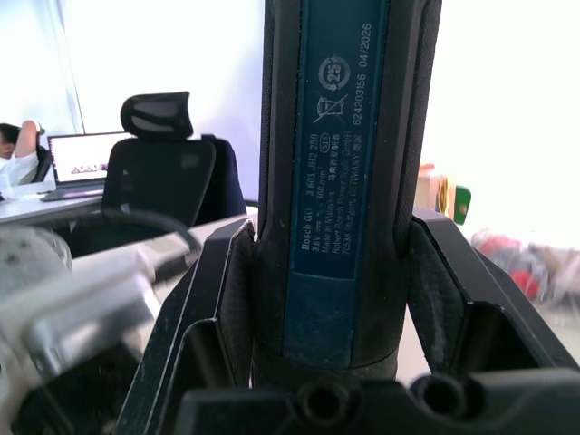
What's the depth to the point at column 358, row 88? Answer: 2.6 inches
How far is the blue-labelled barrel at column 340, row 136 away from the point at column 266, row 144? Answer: 0.6 inches
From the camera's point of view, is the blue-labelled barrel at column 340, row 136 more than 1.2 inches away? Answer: yep
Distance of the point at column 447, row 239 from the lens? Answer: 2.7 inches
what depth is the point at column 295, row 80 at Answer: 2.7 inches
